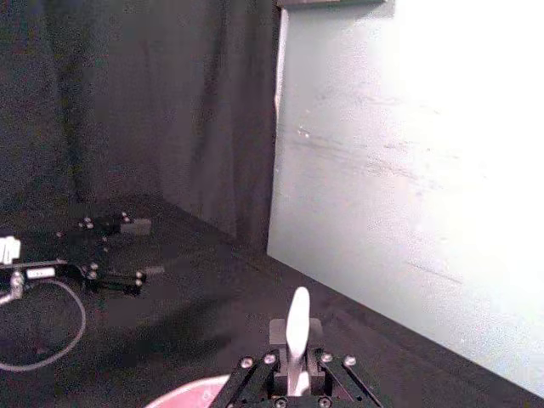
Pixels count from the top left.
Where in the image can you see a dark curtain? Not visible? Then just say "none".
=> 127,103
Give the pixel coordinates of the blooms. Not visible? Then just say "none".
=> none
